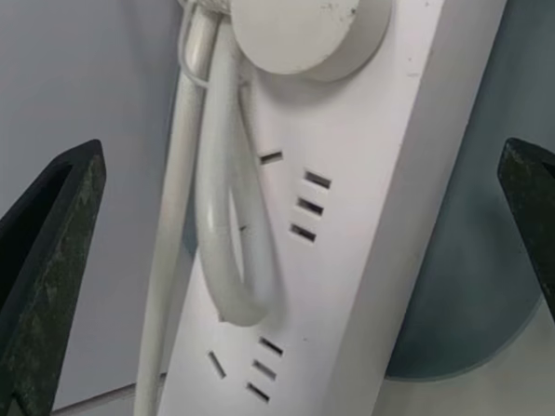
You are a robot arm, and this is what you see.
The dish seen at (x=547, y=114) or the surface at (x=544, y=206): which one is nearer the camera? The surface at (x=544, y=206) is closest.
The surface at (x=533, y=129) or the surface at (x=544, y=172): which one is nearer the camera? The surface at (x=544, y=172) is closest.
The surface at (x=419, y=409) or the surface at (x=487, y=73): which one is nearer the camera? The surface at (x=487, y=73) is closest.
Give the depth of the surface at (x=448, y=304) relative to the camera. A rough figure will do. Somewhere near 0.17 meters.
